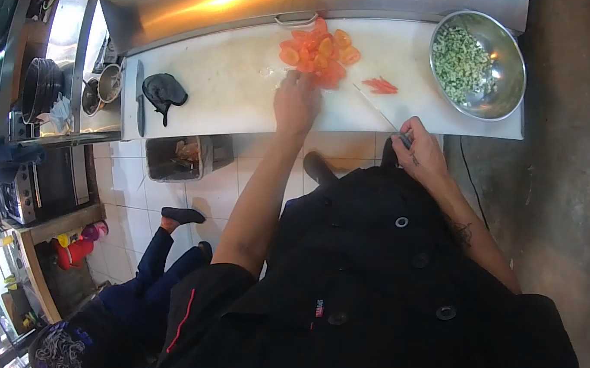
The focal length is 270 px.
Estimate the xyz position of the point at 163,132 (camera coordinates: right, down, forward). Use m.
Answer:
(-0.390, -0.147, 0.704)

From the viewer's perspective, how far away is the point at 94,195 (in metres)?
1.86

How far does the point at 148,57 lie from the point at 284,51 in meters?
0.45

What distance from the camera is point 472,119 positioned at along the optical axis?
0.51 meters

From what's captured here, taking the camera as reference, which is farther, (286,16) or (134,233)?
(134,233)

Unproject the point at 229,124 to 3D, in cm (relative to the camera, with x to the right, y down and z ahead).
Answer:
(-16.9, -15.0, 65.8)

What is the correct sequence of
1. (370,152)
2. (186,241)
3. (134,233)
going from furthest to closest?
1. (134,233)
2. (186,241)
3. (370,152)

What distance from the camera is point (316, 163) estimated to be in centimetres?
142.5

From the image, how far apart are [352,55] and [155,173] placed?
1268mm

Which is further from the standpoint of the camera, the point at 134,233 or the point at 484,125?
the point at 134,233

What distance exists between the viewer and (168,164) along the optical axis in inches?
55.80

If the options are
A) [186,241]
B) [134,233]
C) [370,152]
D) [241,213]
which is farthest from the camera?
[134,233]

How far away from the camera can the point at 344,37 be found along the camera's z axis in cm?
53.6

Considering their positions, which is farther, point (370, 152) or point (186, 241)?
point (186, 241)

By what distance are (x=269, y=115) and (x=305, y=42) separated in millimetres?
197

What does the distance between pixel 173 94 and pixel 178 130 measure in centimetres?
10.4

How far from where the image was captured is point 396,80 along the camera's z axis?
0.55 metres

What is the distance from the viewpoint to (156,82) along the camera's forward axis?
0.63 m

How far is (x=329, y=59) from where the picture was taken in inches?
21.96

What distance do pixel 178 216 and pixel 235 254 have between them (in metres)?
1.31

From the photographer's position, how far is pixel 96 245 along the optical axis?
2022 millimetres

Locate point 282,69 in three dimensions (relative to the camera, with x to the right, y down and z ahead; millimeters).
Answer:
(-32, -272, 591)

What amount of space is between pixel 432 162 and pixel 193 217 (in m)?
1.53
